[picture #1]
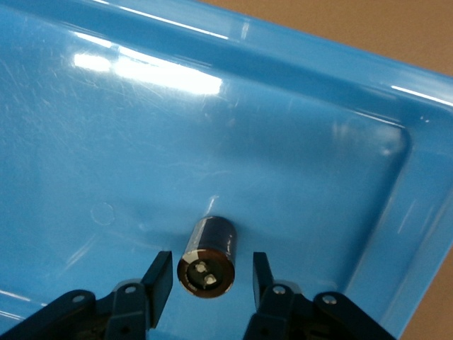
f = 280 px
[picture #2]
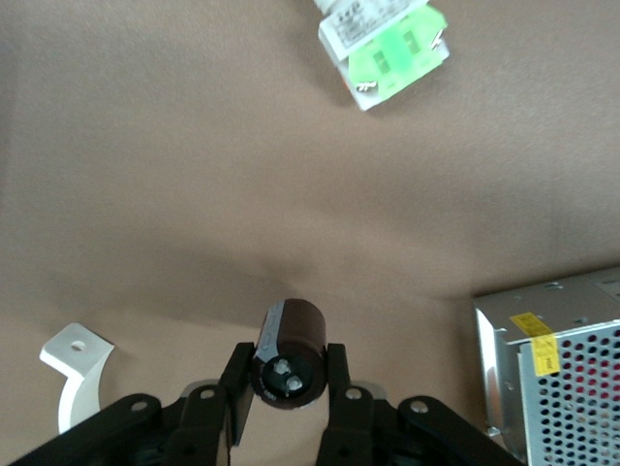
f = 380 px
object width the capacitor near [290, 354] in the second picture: 27 mm
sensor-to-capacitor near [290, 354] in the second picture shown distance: 139 mm
